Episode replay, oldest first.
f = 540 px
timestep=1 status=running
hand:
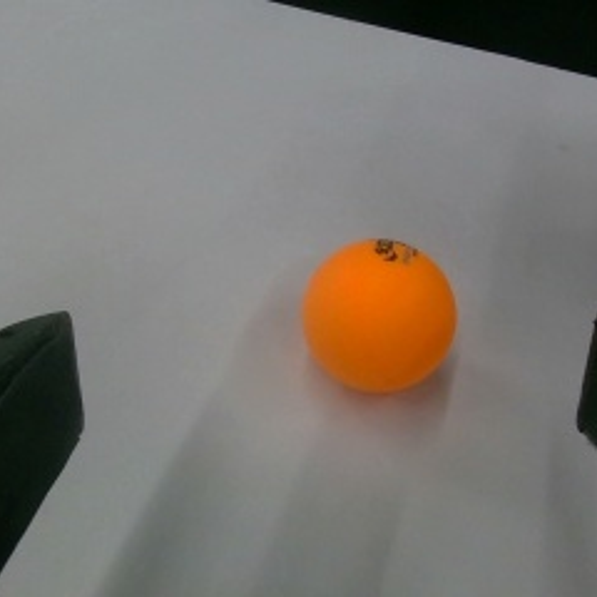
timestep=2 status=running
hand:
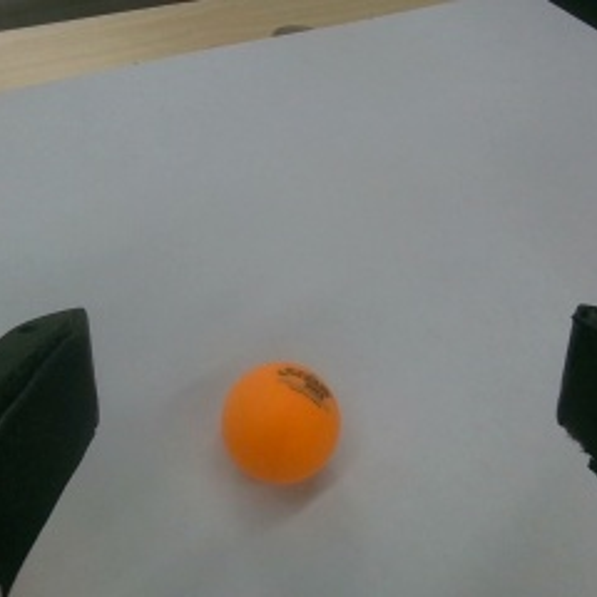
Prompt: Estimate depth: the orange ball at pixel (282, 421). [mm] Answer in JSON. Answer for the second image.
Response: {"result_mm": 167}

